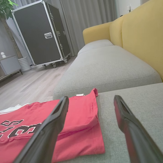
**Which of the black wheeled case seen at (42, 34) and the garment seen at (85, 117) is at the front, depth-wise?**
garment

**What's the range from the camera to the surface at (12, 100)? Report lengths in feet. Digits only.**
5.0

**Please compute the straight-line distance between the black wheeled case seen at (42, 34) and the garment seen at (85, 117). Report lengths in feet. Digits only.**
8.4

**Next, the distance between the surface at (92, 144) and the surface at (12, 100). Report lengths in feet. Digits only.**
5.4

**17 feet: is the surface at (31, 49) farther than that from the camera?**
no

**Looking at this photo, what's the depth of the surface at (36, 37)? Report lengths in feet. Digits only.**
8.1

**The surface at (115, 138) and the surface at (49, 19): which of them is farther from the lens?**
surface at (49, 19)

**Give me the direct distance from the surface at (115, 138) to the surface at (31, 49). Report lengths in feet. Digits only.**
9.2

